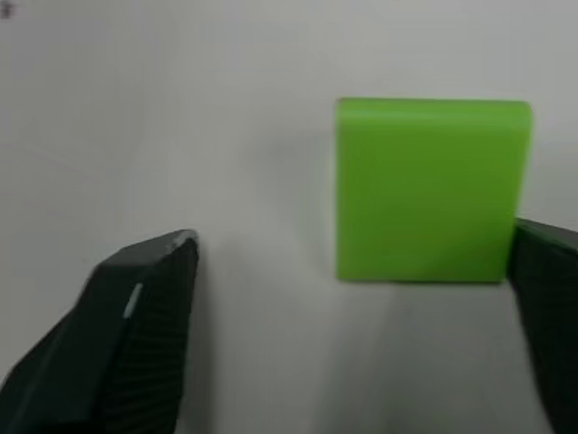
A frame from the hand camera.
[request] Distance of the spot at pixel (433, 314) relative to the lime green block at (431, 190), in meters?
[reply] The lime green block at (431, 190) and the spot at pixel (433, 314) are 0.021 meters apart.
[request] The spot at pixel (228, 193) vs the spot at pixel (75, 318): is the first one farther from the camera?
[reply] yes
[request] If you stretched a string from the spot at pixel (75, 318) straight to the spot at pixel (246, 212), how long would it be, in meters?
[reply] The spot at pixel (75, 318) and the spot at pixel (246, 212) are 0.039 meters apart.
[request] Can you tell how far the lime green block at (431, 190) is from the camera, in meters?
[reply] Relative to the camera, the lime green block at (431, 190) sits at a depth of 0.091 meters.
